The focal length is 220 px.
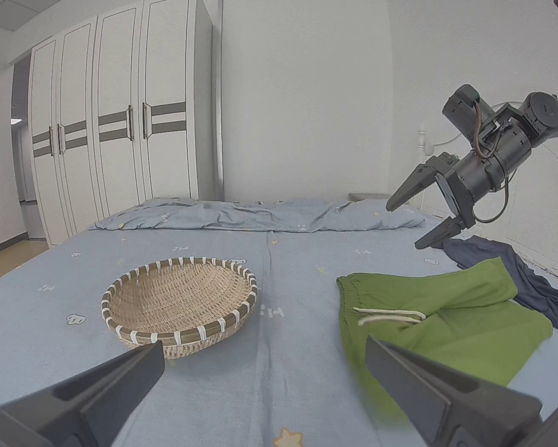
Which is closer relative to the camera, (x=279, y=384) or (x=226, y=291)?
(x=279, y=384)

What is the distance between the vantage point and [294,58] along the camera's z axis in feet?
5.426

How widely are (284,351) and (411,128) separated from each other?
1849mm

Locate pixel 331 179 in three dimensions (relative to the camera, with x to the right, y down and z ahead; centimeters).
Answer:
(47.1, -39.6, 195.8)

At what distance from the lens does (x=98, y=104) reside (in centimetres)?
115.1

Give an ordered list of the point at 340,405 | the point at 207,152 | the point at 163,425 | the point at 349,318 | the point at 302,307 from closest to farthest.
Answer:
the point at 163,425 < the point at 340,405 < the point at 349,318 < the point at 302,307 < the point at 207,152

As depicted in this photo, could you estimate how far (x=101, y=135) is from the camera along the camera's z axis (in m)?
1.215

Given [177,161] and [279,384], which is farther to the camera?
[177,161]

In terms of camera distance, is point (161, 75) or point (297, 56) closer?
point (161, 75)

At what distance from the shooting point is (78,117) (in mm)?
1151

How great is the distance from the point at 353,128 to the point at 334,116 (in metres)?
0.200

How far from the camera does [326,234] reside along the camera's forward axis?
0.881m

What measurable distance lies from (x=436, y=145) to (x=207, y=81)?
1.705 m

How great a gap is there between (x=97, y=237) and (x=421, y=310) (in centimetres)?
113.2

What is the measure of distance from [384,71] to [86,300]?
249.7 cm

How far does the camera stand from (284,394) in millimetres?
242

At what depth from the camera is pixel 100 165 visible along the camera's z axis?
4.172 feet

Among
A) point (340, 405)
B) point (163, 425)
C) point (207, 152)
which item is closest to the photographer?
point (163, 425)

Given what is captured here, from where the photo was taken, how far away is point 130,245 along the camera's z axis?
2.323 ft

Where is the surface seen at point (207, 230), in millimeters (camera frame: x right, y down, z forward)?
(-292, 28, 883)

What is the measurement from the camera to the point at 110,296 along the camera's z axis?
303 mm

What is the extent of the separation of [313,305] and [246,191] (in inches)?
63.52

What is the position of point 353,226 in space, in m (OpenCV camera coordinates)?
(0.325, 0.013, 0.937)
